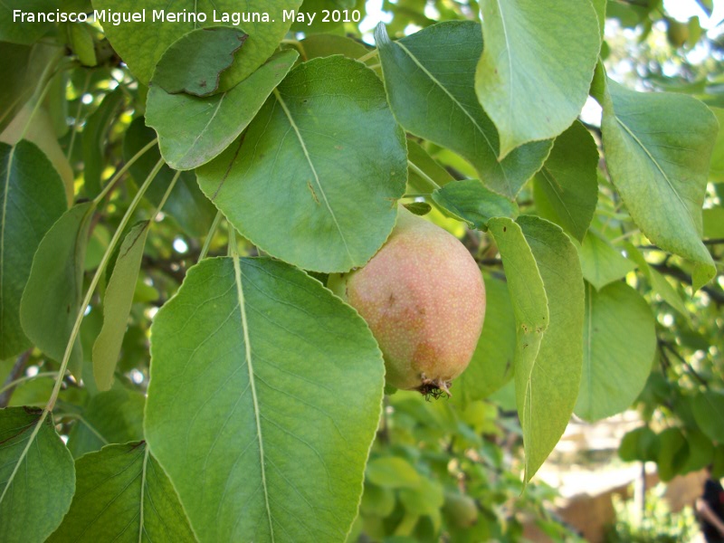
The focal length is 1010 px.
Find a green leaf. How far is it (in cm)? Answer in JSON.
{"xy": [555, 347], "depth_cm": 28.8}
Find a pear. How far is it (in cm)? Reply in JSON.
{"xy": [420, 303], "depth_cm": 27.1}
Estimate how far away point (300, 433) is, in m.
0.25
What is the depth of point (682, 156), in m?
0.30
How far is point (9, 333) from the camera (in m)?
0.33
